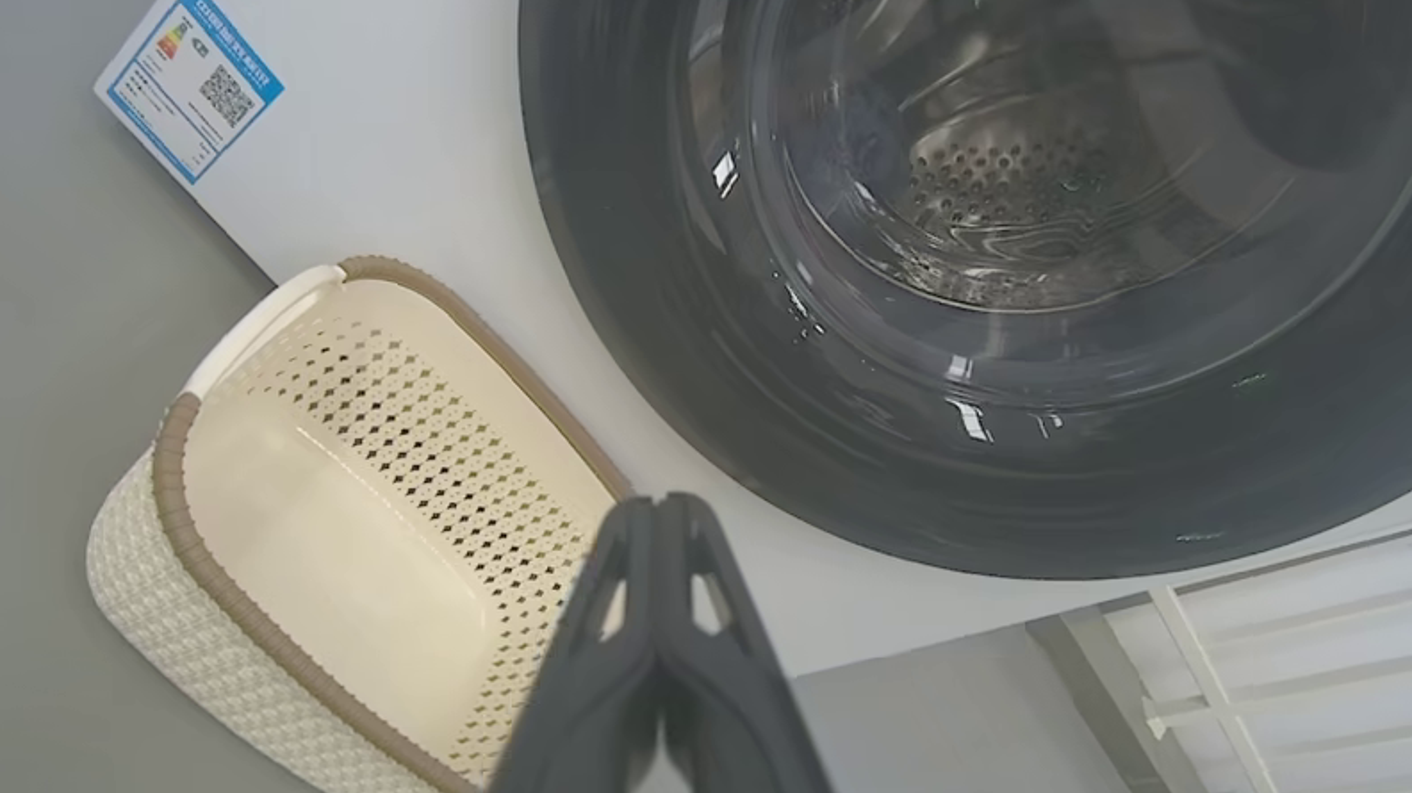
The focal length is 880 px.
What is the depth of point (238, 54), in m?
0.46
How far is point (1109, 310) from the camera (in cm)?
43.6
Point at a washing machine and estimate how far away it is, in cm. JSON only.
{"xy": [1075, 143], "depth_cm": 40.8}
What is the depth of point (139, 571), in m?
0.37
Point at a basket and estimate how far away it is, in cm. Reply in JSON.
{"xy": [353, 514], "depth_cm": 55.5}
